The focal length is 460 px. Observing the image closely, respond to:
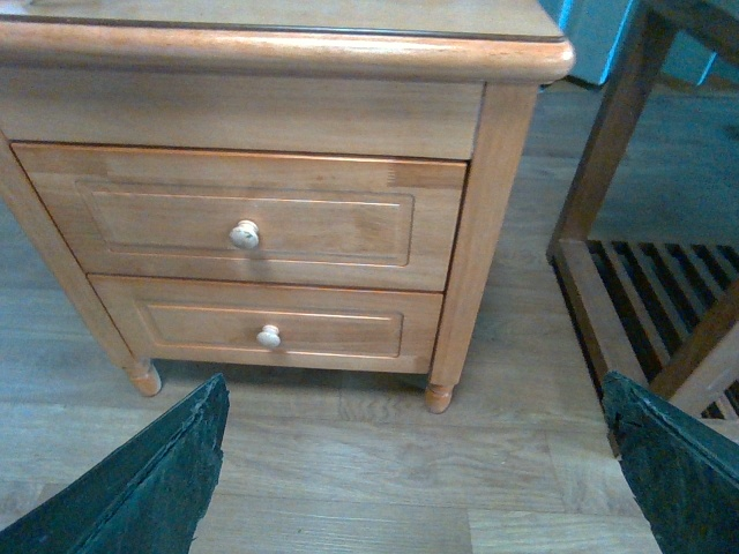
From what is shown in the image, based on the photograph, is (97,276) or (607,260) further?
(607,260)

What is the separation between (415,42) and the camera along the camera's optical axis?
11.54 inches

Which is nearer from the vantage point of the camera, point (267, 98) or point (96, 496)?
point (96, 496)

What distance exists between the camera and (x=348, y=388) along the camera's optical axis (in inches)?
26.44

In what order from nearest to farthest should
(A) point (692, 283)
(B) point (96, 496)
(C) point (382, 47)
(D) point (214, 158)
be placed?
(B) point (96, 496) < (C) point (382, 47) < (D) point (214, 158) < (A) point (692, 283)

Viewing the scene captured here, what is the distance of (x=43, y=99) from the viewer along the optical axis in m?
0.338

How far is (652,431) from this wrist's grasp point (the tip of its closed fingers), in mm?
47

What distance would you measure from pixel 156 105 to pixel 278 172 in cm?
10.0

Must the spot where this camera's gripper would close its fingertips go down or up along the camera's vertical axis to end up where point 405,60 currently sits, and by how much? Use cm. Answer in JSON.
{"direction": "up", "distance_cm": 16.6}

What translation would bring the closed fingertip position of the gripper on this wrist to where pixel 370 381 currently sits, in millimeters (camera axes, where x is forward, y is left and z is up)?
(580, 8, -124)

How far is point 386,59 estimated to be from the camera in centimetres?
29.6

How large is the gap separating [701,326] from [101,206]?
22.84 inches

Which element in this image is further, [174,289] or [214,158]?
[174,289]

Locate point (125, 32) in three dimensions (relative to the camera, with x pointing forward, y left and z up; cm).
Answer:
(29.6, 16.0, 16.3)

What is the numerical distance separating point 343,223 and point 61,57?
0.232 m

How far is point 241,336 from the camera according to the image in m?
0.532

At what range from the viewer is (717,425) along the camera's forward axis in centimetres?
57.3

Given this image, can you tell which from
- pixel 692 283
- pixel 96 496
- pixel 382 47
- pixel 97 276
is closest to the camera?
pixel 96 496

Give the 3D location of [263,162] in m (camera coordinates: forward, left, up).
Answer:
(0.368, 0.085, 0.097)

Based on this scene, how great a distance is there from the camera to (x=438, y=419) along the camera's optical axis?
63.9 centimetres

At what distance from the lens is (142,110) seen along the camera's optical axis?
1.115ft

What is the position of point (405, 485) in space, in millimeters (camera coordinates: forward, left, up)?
(575, -45, -255)

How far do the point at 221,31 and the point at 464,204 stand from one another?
0.720ft

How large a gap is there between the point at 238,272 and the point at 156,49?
215 millimetres

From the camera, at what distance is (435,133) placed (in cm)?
34.0

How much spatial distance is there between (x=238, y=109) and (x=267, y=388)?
0.441 metres

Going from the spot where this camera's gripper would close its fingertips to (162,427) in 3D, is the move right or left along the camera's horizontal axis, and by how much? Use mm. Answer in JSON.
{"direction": "left", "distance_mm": 45}
